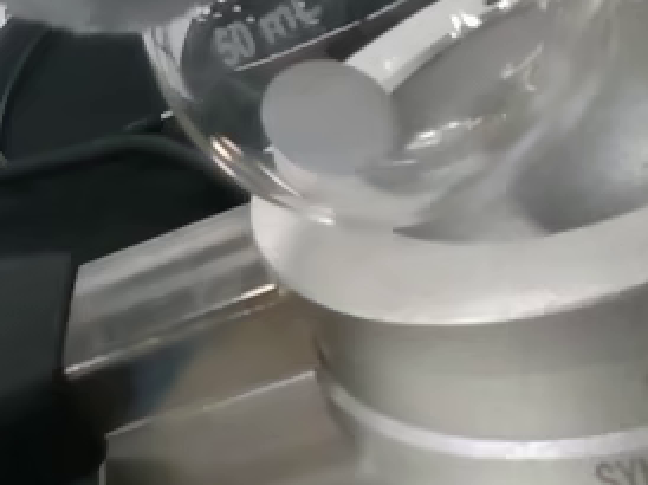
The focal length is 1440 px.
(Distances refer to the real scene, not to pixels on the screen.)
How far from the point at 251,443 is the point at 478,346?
0.046 metres

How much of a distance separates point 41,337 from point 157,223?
0.265 meters

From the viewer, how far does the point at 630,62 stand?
183mm

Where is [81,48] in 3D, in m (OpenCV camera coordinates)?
(-0.098, -0.079, 0.589)

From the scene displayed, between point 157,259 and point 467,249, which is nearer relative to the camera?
point 467,249

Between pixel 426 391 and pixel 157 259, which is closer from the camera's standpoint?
pixel 426 391

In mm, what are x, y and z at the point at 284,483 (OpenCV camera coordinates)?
(-5, 29, 175)

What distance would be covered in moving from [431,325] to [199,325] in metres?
0.037

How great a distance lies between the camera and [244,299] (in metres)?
0.173

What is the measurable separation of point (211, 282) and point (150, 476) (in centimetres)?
2.8

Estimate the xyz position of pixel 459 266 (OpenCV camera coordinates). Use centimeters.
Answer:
(1.4, 0.3, 15.1)

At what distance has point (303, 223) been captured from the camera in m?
0.168

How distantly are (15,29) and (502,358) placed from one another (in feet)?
1.728

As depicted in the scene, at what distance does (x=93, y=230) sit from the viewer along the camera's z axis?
1.487 ft

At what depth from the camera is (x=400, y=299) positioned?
150 mm

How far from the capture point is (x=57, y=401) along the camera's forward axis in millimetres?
170

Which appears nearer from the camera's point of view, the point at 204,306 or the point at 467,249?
the point at 467,249

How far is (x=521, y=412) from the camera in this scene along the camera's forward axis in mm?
149

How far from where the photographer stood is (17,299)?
0.187 meters

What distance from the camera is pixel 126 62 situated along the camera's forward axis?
55.8 cm

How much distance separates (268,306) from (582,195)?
0.127 ft
